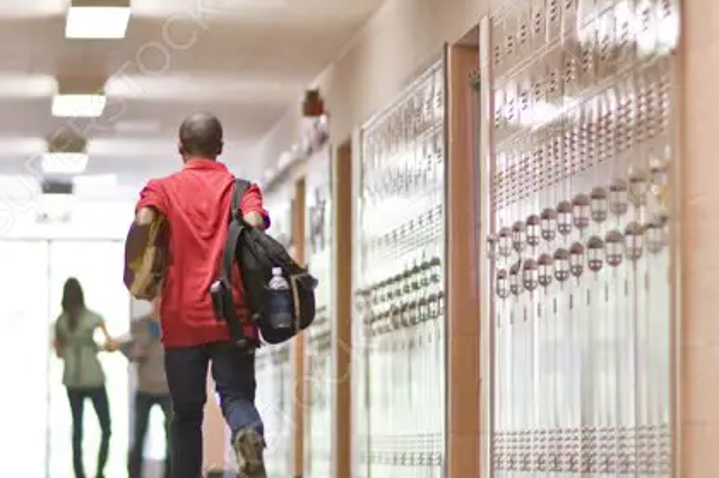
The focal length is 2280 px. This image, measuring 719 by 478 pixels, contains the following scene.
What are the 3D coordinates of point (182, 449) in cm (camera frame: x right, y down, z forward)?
(-62, 73, 793)

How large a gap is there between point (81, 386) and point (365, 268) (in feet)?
9.18

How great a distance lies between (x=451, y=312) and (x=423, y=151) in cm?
116

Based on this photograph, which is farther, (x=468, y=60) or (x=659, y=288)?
(x=468, y=60)

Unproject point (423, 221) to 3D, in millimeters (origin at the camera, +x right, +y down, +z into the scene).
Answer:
(358, -96, 12796)

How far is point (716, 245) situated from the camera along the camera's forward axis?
7219 mm

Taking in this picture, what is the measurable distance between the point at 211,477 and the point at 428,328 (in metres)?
4.69

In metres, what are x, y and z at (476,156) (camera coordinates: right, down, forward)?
(0.62, -0.43, 12.05)

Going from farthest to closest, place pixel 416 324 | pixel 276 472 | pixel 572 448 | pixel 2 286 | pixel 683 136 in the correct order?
pixel 2 286 > pixel 276 472 > pixel 416 324 > pixel 572 448 > pixel 683 136

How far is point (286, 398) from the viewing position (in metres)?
18.9

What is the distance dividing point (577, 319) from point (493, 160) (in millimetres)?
1797

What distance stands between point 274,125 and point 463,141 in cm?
768

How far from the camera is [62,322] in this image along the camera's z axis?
17.3m

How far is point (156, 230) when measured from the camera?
7810mm

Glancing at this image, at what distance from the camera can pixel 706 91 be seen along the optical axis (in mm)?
7332

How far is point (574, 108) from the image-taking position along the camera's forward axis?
29.8 ft

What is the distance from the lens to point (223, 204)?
7.84 m

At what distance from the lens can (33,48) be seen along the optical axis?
618 inches

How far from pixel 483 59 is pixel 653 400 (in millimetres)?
3465

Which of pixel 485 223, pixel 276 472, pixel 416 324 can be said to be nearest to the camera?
pixel 485 223

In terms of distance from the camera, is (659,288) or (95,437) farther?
(95,437)

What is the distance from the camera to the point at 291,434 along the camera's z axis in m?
18.6

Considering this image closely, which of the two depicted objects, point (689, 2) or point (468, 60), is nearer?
point (689, 2)
